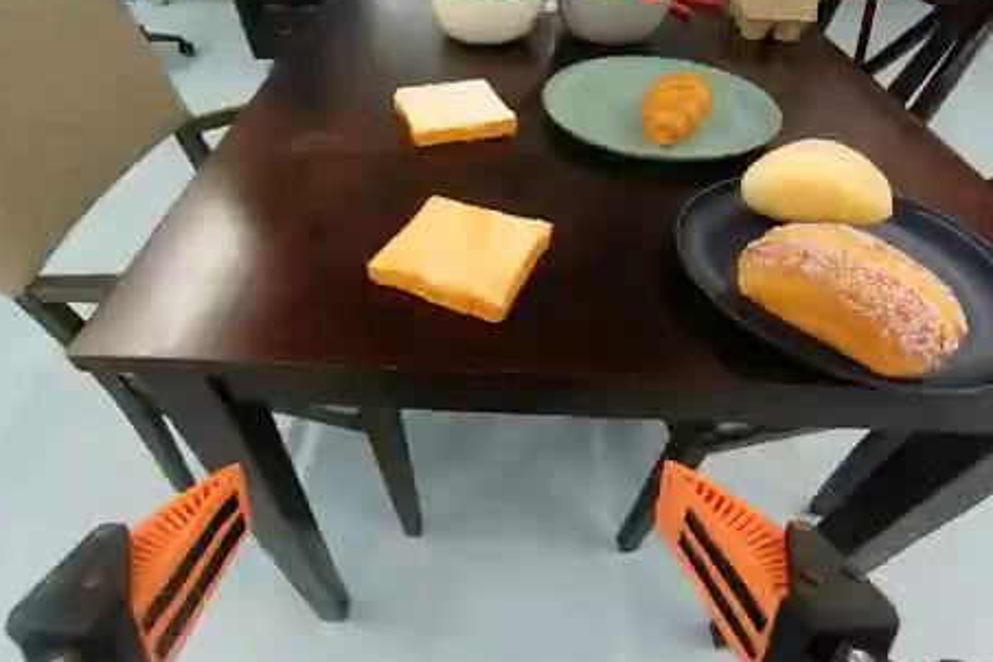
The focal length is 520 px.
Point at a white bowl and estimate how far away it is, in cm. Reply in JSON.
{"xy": [489, 16], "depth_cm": 69.6}
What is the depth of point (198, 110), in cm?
231.0
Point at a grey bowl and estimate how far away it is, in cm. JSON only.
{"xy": [612, 16], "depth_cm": 69.3}
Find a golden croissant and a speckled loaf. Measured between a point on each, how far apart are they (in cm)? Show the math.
Golden croissant: pixel (676, 106), depth ≈ 53.1 cm
Speckled loaf: pixel (855, 294), depth ≈ 32.5 cm
Gap in the image plane ≈ 22.5 cm
Depth gap = 53.1 - 32.5 = 20.6 cm
Distance = √(gap in the image plane² + depth gap²) = √(22.5² + 20.6²) = 30.5 cm
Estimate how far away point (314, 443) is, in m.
1.15
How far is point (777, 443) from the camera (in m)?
1.11
